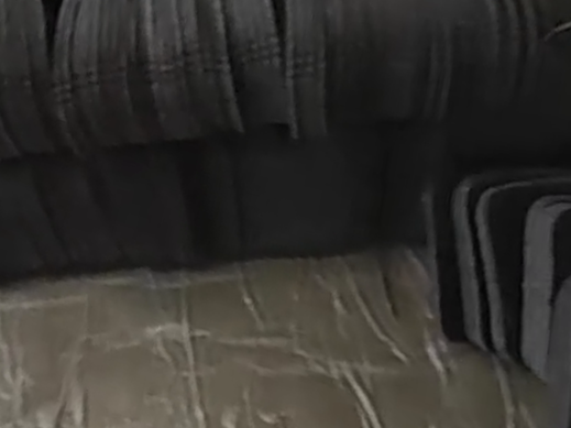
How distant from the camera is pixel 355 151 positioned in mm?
460

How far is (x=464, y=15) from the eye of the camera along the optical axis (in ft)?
1.29

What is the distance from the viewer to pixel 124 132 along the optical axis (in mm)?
413

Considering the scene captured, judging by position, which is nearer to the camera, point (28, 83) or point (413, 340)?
point (28, 83)

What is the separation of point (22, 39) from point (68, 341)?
0.19 m

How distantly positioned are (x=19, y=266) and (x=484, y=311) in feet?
0.89

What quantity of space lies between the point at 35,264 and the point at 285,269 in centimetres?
15.3

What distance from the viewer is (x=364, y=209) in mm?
494

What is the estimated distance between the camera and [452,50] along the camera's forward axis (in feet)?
1.31

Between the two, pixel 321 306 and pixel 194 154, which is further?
pixel 321 306

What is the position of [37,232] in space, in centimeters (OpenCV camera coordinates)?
(-14.7, 1.1, 48.1)

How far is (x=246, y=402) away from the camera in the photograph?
18.46 inches

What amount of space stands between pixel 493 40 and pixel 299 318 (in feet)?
0.64

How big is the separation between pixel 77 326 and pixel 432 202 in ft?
0.72

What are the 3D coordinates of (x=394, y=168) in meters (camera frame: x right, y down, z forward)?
(0.060, -0.026, 0.474)

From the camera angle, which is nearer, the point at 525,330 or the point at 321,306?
the point at 525,330

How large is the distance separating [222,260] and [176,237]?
0.118 ft

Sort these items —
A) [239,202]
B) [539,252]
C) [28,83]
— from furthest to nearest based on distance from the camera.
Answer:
[239,202], [539,252], [28,83]

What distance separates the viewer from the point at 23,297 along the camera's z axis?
0.51 metres

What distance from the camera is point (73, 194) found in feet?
1.50

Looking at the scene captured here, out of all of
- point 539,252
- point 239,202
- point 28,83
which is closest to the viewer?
point 28,83

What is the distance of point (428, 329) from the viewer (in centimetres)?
49.0

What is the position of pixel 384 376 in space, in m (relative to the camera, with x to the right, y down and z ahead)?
(0.052, 0.087, 0.476)
